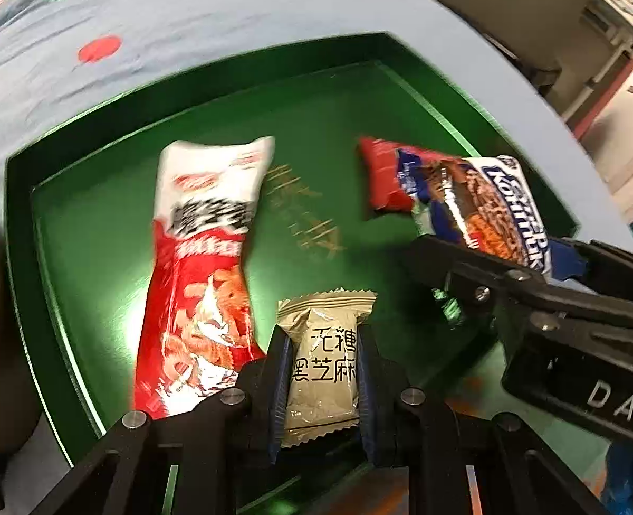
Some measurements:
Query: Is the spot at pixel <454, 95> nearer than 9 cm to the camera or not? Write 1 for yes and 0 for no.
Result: 0
